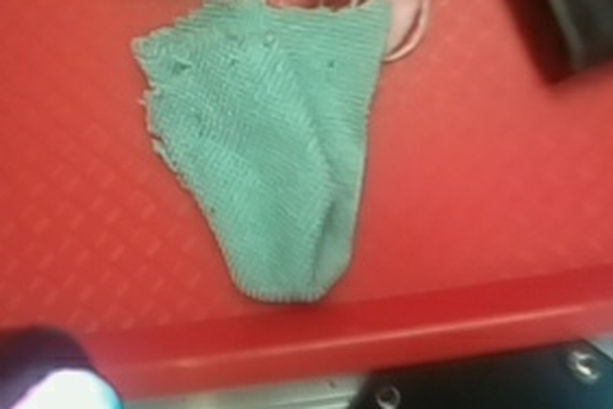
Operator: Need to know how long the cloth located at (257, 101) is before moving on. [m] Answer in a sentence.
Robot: Measured end to end, the cloth located at (257, 101) is approximately 0.088 m.
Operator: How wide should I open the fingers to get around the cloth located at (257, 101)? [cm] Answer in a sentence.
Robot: The real width of the cloth located at (257, 101) is roughly 6.3 cm.
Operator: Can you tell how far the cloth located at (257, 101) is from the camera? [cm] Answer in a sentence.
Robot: From the lens, the cloth located at (257, 101) is about 20.5 cm away.
